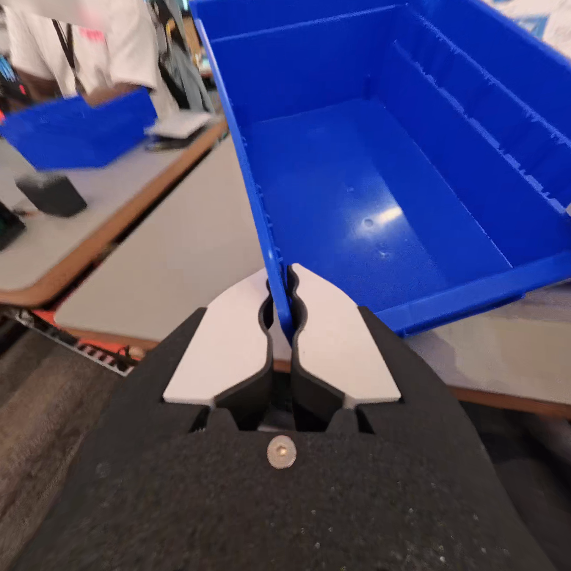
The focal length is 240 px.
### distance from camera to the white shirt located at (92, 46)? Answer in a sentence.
By my estimate, the white shirt located at (92, 46) is 80.2 cm from the camera.

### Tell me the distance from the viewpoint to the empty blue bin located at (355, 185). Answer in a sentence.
The picture puts the empty blue bin located at (355, 185) at a depth of 24.2 cm.

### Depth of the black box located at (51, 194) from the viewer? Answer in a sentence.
The depth at the black box located at (51, 194) is 38.6 cm.

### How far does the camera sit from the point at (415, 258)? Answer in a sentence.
By my estimate, the point at (415, 258) is 20.9 cm from the camera.

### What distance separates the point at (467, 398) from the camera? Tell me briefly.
The point at (467, 398) is at a depth of 22.4 cm.

